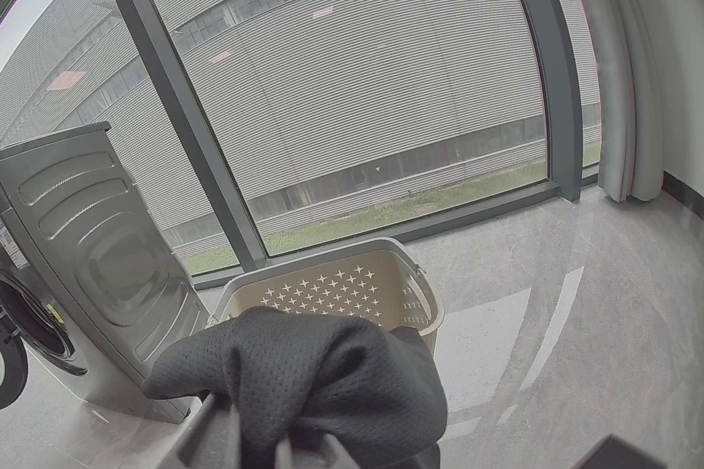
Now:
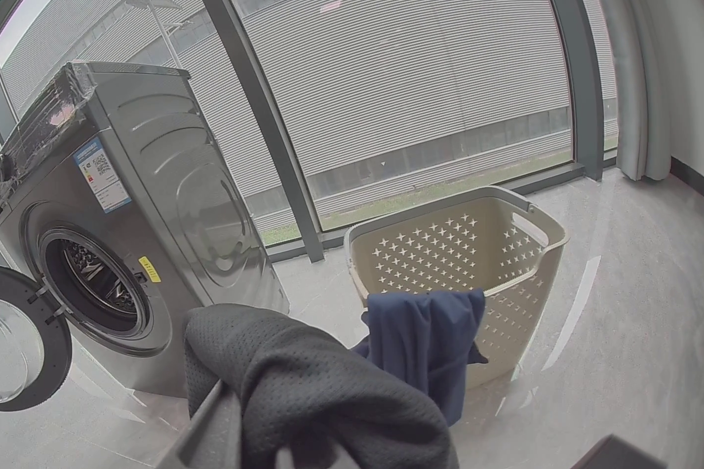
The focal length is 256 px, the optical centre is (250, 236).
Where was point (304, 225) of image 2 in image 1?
[241, 252]
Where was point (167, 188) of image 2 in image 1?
[65, 248]
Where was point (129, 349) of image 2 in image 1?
[68, 367]
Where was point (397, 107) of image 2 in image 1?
[335, 134]
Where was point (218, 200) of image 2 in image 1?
[124, 246]
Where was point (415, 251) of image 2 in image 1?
[306, 300]
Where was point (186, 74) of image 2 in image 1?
[107, 126]
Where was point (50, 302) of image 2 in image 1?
[7, 325]
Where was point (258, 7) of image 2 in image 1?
[193, 40]
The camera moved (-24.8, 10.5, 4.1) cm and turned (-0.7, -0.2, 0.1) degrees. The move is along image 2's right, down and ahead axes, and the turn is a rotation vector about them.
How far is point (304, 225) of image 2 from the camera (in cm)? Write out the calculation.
Match in image 1: (241, 252)
Lens distortion: small
Without the rotation = (241, 252) rotated by (0.7, 0.2, -0.1) degrees = (242, 249)
Shift in x = 242 - 304 = -62 px
Pixels from centre = 242 - 250 = -8 px
Depth = (focal length × move right - pixels from centre × move ahead) / shift = (256 × (-24.8) - (-8) × 4.1) / (-62) = (-6348.8 - (-32.8)) / (-62) = -6316 / (-62) = 101.9 cm
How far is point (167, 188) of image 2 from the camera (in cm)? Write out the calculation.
Match in image 1: (65, 248)
Lens distortion: too large to triangulate
Depth by eye ≈ 43.7 cm
